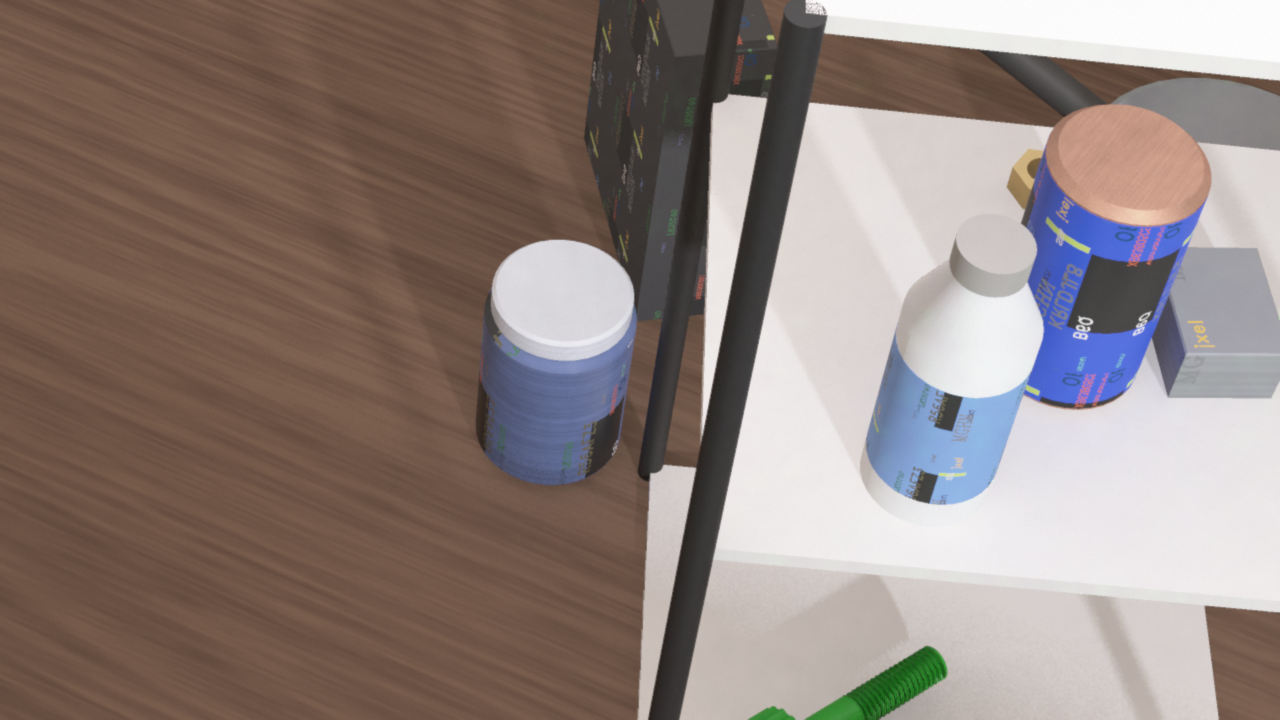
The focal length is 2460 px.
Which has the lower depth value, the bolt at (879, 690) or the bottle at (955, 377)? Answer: The bottle, I think.
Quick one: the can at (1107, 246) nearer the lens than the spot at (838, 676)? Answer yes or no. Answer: Yes.
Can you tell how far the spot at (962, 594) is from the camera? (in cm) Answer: Close to 132.2 centimeters.
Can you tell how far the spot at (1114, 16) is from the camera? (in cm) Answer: 77.2 centimeters, roughly.
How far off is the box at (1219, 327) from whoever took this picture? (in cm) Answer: Around 103.7 centimeters.
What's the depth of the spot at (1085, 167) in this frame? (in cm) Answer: 95.9 centimeters from the camera.
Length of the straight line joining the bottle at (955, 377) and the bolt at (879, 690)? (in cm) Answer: 35.6 centimeters or so.
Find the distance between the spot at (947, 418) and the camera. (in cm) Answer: 94.0 centimeters, roughly.
